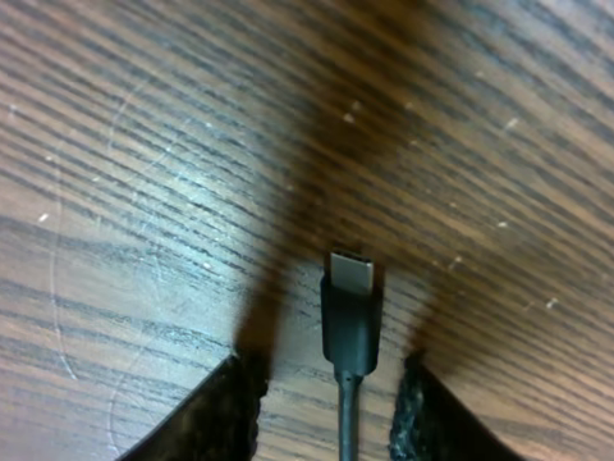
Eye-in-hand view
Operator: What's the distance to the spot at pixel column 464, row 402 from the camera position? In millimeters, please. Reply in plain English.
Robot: The camera is 98 mm from the spot at pixel column 464, row 402.
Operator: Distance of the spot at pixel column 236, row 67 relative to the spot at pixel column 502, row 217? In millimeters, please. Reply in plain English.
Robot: They're about 51 mm apart.
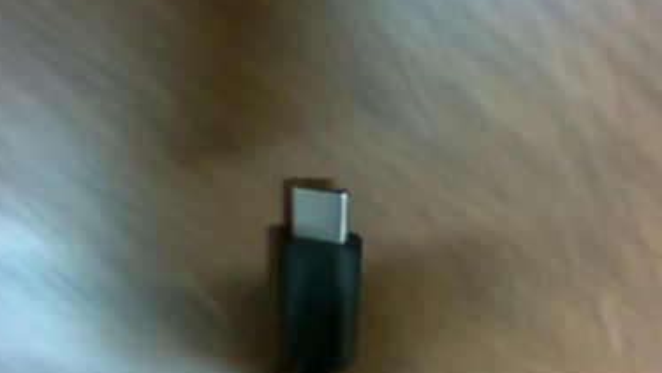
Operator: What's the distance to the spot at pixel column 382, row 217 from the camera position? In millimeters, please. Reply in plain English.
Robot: The camera is 87 mm from the spot at pixel column 382, row 217.
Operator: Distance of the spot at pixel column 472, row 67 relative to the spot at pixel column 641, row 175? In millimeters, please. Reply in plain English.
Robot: They're about 34 mm apart.
